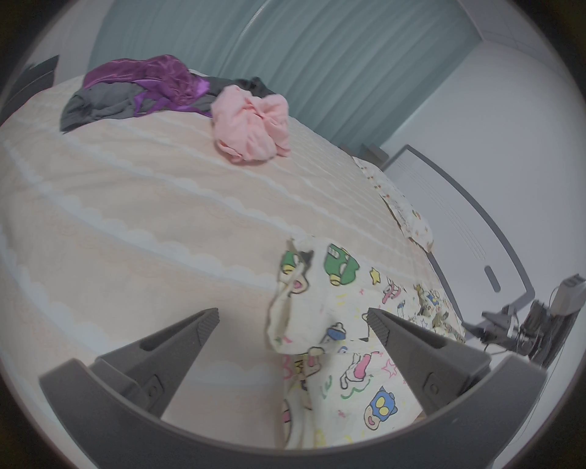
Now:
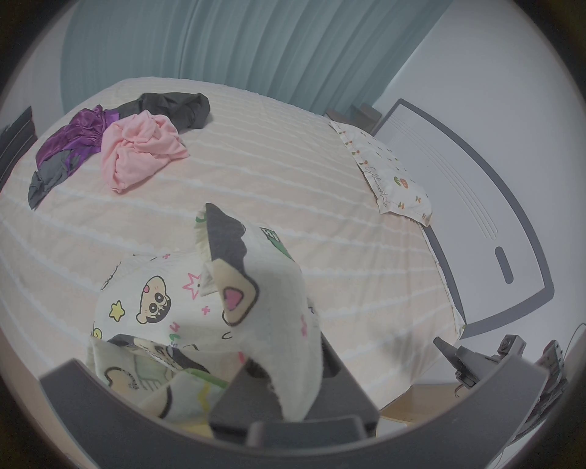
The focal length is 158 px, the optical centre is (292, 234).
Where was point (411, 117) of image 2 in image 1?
[416, 162]
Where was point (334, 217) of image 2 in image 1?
[389, 235]
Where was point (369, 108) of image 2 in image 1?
[377, 148]
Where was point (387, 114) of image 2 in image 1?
[394, 157]
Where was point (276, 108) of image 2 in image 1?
[313, 136]
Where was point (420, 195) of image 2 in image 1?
[427, 226]
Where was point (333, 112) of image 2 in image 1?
[345, 147]
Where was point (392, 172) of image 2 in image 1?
[409, 206]
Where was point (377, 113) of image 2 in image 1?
[384, 153]
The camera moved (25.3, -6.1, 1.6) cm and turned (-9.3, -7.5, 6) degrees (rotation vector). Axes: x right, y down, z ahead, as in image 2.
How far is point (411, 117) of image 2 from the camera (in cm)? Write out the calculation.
Same point in image 1: (416, 162)
Lens distortion: too large to triangulate
Depth by eye ≈ 74.4 cm
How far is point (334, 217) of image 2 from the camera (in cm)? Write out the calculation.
Same point in image 1: (389, 235)
Lens distortion: too large to triangulate
Depth by eye ≈ 38.9 cm
